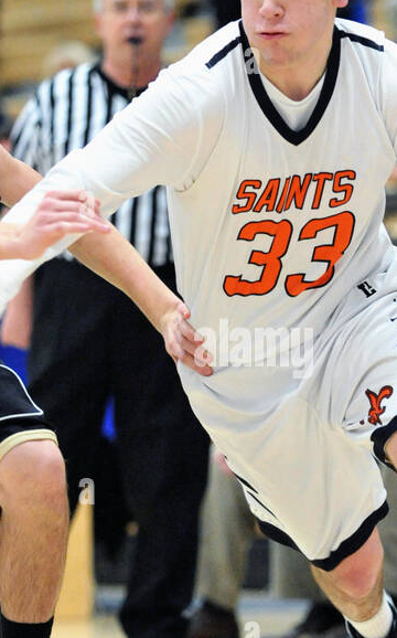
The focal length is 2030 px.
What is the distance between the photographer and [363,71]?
4466 mm

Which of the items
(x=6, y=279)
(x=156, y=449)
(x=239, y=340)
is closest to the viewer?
(x=6, y=279)

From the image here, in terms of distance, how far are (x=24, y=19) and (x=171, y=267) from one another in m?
11.2

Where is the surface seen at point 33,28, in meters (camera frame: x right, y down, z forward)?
(-1.39, -2.45, 17.31)

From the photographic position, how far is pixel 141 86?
6.67 metres

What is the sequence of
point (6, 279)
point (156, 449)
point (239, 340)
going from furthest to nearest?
1. point (156, 449)
2. point (239, 340)
3. point (6, 279)

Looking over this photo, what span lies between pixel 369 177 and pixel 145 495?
2.54 meters

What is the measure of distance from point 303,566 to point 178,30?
861 cm

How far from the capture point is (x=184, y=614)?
7.40 meters

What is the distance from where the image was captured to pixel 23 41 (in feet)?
56.9

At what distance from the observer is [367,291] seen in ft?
15.0

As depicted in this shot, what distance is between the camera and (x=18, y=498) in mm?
4184

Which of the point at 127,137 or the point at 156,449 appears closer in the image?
the point at 127,137

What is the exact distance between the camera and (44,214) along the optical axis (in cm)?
379

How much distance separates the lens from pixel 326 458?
4.63 m

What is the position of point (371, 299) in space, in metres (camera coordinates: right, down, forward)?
(0.39, -0.04, 4.55)

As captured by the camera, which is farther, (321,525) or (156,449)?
(156,449)

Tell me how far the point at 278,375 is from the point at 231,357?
12cm

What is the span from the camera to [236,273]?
177 inches

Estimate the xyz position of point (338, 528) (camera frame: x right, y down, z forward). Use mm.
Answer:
(322, 483, 4680)

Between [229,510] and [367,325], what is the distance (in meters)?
3.31

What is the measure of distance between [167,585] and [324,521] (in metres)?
2.20
